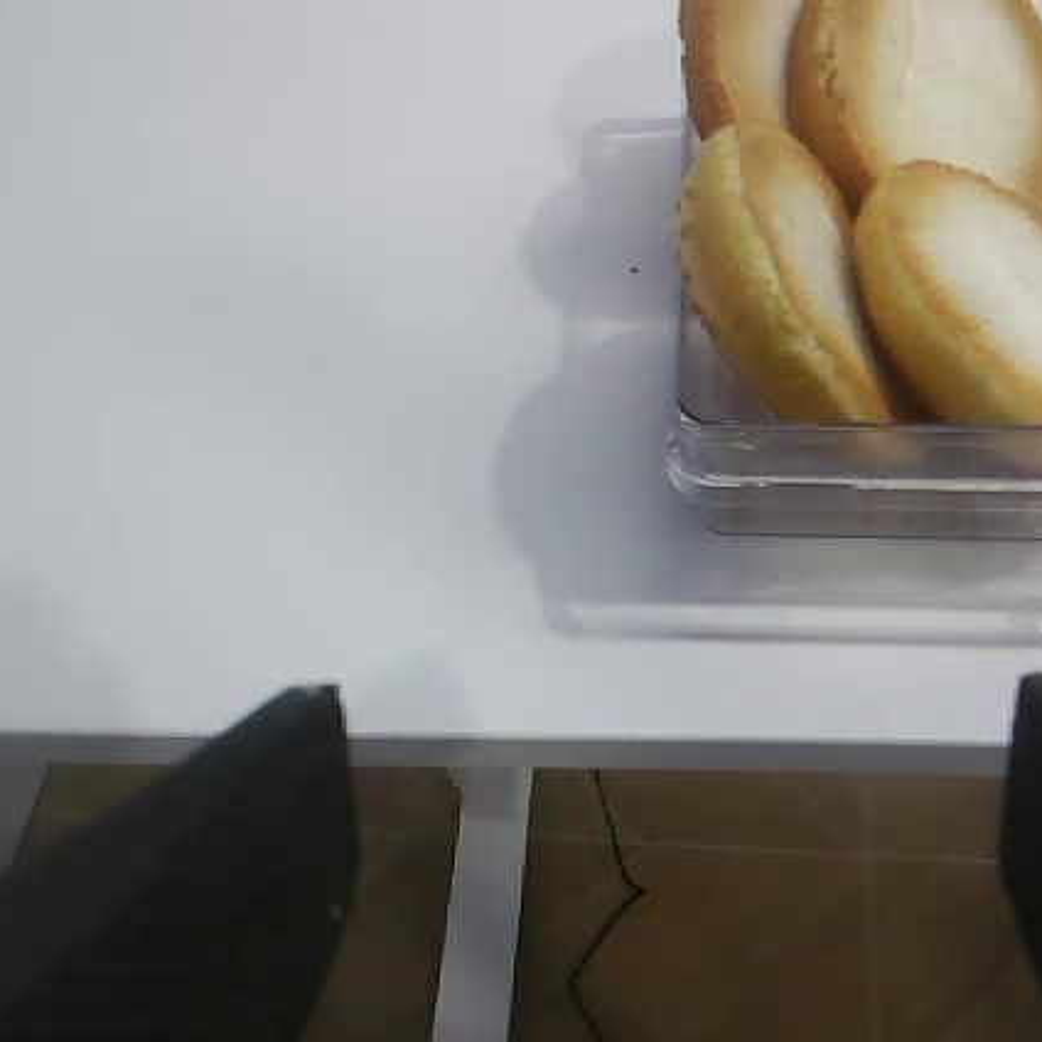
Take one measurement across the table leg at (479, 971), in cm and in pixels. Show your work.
True size ≈ 5.9 cm
Edge pixels: (441, 968), (512, 974)
Size in pixels = sqrt((512 - 441)^2 + (974 - 968)^2) = 71 px
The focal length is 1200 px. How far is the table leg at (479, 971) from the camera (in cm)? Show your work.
Distance = focal length * true size / size in pixels = 1200 * 5.9 / 71 = 99.7 cm
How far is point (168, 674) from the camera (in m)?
0.29
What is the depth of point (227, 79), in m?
0.43
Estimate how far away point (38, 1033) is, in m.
0.07
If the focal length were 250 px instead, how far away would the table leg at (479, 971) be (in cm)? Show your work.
Distance = focal length * true size / size in pixels = 250 * 5.9 / 71 = 20.8 cm
